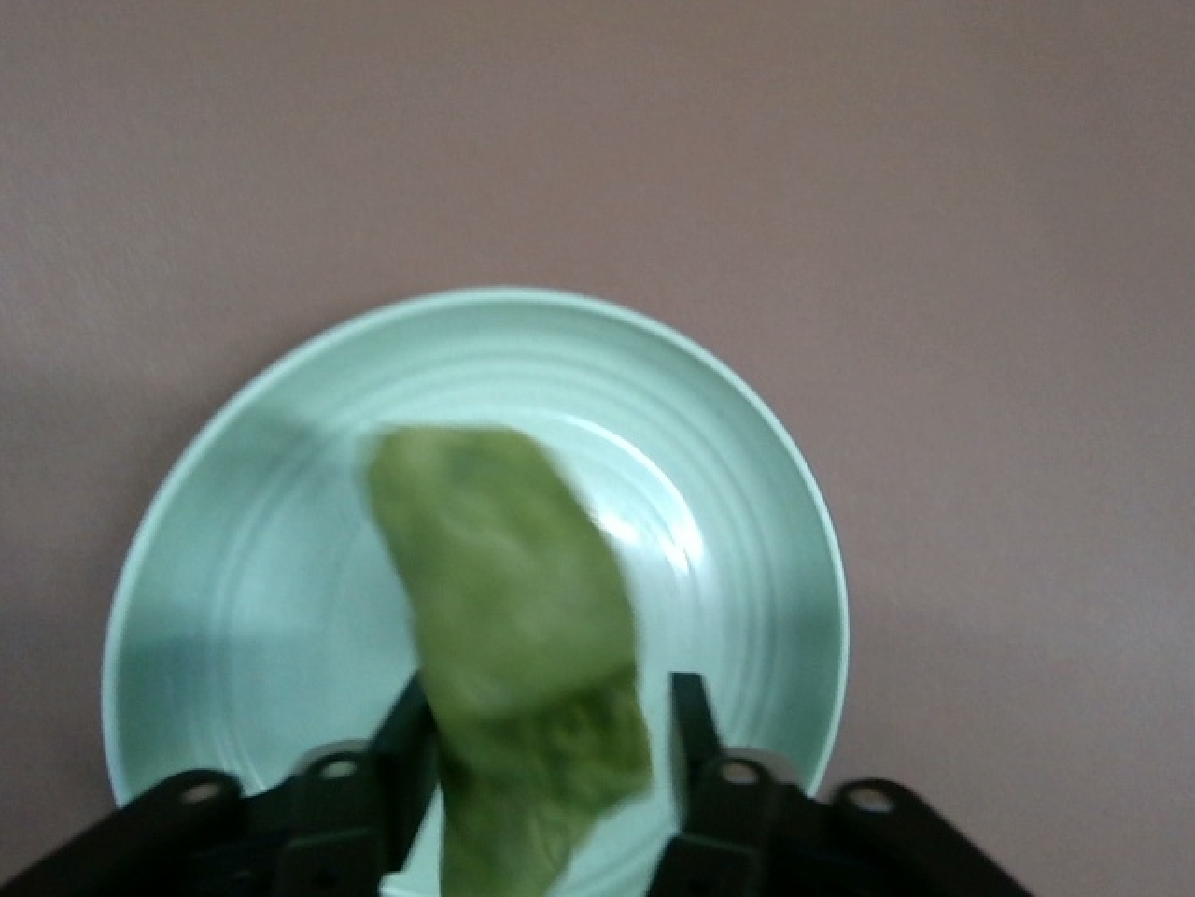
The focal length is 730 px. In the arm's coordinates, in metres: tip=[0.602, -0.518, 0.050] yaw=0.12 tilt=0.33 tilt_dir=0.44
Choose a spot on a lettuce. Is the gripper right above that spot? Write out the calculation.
Lettuce: pixel (514, 634)
Going straight down, the gripper lands at: (557, 730)
Gap right in the image ~ -0.016 m
Gap up in the image ~ 0.030 m
Image right, in the arm's axes = (cos(yaw), sin(yaw)) = (cos(0.12), sin(0.12)) = (0.993, 0.120)
Image up, in the arm's axes = (-sin(yaw), cos(yaw)) = (-0.120, 0.993)
Move = gap right * image right + gap up * image up = -0.016 * (0.993, 0.120) + 0.030 * (-0.120, 0.993) = (-0.019, 0.028) m
Target = tip + move = (0.602, -0.518) + (-0.019, 0.028) = (0.583, -0.490) m
Length of the move = sqrt((-0.019)**2 + 0.028**2) = 0.034 m
Lined up (within 0.02 m)? 0.034 >= 0.02, so no
